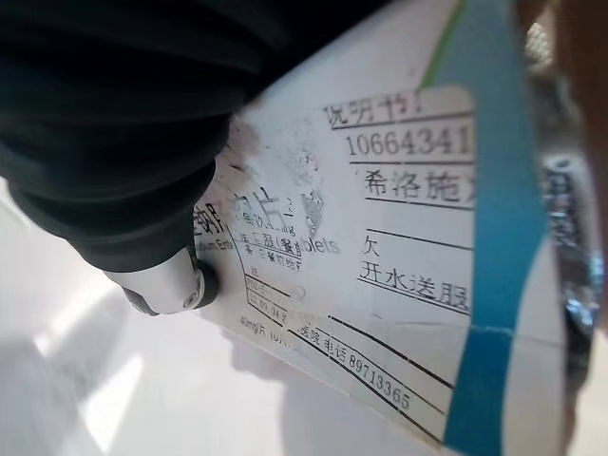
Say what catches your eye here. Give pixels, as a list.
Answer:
- box (399,238)

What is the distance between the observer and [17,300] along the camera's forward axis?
0.684 ft
